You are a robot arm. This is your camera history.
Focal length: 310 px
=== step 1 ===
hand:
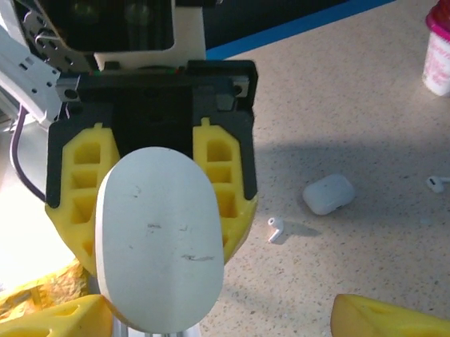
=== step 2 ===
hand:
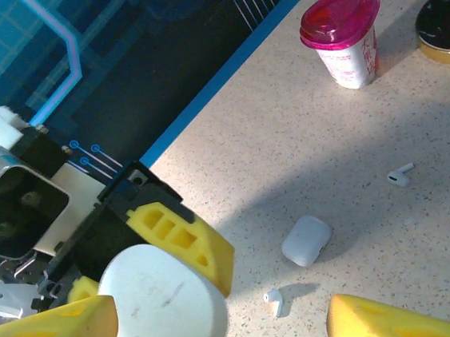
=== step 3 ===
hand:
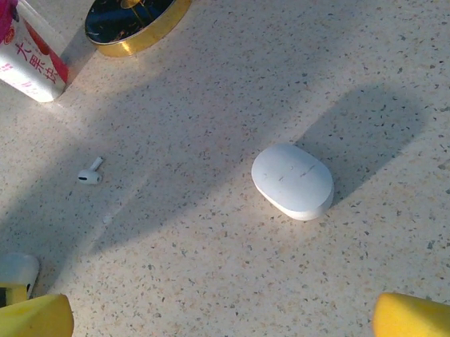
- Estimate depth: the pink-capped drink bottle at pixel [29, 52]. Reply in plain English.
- The distance between the lens and the pink-capped drink bottle at pixel [29, 52] is 35.8 cm.
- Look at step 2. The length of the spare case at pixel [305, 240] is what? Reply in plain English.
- The longest measurement of the spare case at pixel [305, 240] is around 6.0 cm.
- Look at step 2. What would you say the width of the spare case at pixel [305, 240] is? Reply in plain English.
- The spare case at pixel [305, 240] measures 4.2 cm across.
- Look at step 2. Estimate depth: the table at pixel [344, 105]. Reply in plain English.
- Seen from the camera, the table at pixel [344, 105] lies at a depth of 45.2 cm.
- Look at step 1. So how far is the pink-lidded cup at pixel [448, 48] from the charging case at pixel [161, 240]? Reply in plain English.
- The pink-lidded cup at pixel [448, 48] and the charging case at pixel [161, 240] are 48.4 cm apart.
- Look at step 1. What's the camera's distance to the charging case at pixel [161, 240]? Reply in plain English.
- The charging case at pixel [161, 240] lies at roughly 8.2 cm from the camera.
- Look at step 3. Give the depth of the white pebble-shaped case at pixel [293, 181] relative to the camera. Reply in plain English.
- The white pebble-shaped case at pixel [293, 181] appears at a camera distance of 20.4 cm.
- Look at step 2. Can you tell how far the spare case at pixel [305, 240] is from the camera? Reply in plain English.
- The range from the camera to the spare case at pixel [305, 240] is 36.8 cm.
